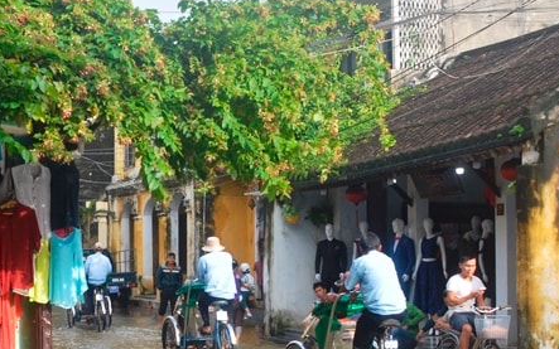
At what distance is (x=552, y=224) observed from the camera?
1190cm

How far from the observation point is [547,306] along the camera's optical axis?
11.9 m

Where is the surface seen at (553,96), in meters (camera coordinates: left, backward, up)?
(-3.12, -11.76, 0.89)

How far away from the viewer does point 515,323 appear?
13976 millimetres

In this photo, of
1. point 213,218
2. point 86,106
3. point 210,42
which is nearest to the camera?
point 86,106

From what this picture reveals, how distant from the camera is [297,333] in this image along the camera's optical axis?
18847 mm

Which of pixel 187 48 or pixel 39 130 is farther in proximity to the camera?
pixel 187 48

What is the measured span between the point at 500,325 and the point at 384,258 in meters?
2.98

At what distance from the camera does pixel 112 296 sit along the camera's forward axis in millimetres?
26701

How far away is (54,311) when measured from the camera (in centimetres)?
2689

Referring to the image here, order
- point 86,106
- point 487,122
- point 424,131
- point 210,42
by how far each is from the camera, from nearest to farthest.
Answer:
point 86,106 → point 210,42 → point 487,122 → point 424,131

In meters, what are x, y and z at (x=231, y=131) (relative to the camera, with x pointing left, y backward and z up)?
(0.43, -9.03, 0.38)

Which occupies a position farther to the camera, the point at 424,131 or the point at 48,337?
the point at 424,131

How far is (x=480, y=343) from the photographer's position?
1232cm

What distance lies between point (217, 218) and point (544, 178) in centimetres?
1426

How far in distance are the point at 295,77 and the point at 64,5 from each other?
235cm

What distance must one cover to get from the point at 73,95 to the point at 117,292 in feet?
63.5

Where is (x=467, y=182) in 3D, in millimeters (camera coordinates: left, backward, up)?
(-3060, -16645, -130)

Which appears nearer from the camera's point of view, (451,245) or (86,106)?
(86,106)

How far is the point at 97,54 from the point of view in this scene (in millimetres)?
7932

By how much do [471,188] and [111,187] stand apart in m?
17.1

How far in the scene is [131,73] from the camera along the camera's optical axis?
7.89 metres

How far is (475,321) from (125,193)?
1961 cm
